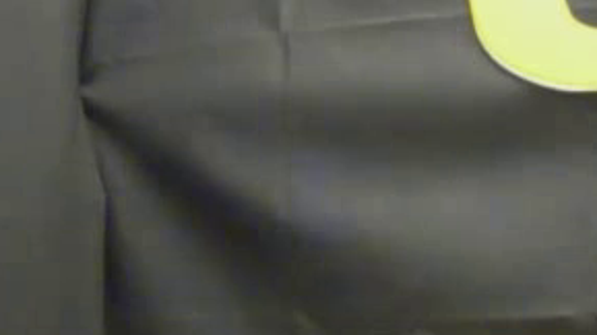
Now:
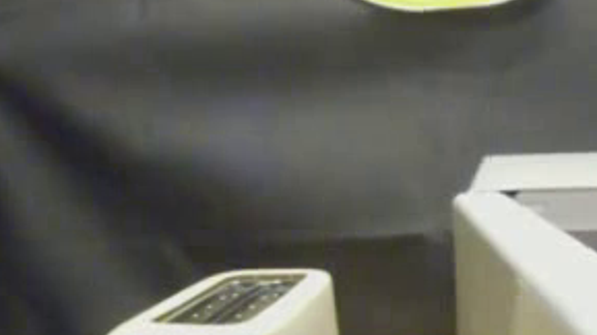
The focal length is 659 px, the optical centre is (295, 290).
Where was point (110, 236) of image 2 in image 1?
[239, 303]
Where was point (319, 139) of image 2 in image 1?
[468, 214]
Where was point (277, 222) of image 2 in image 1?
[423, 298]
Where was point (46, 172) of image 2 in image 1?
[173, 230]
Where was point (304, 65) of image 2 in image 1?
[454, 137]
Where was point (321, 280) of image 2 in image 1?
out of view
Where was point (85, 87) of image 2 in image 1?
[223, 145]
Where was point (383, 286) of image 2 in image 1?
out of view
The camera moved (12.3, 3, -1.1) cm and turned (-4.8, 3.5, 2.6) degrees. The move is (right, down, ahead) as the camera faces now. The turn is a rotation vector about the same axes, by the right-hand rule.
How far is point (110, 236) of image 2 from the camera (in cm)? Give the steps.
In image 1: (239, 303)
Lens distortion: too large to triangulate
Depth ≈ 85.8 cm
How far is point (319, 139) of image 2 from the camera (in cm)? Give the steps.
In image 1: (468, 214)
Lens distortion: too large to triangulate
Depth ≈ 75.7 cm
